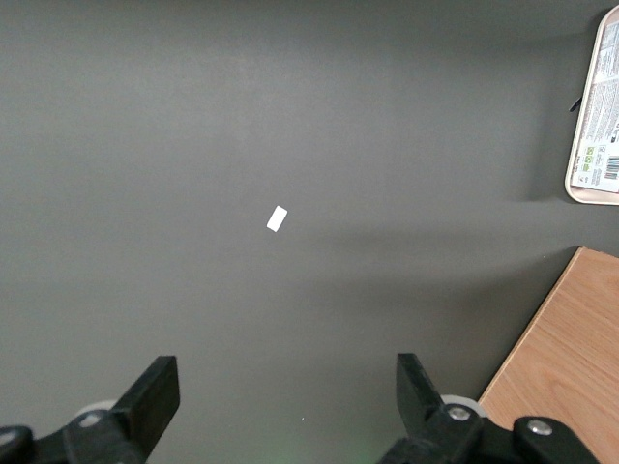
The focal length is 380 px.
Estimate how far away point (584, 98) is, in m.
0.51
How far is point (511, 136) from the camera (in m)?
0.53
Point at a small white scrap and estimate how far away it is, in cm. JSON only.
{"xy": [278, 219], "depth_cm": 56.5}
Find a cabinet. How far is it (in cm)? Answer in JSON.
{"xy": [566, 348], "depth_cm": 52.7}
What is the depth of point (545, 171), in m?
0.54
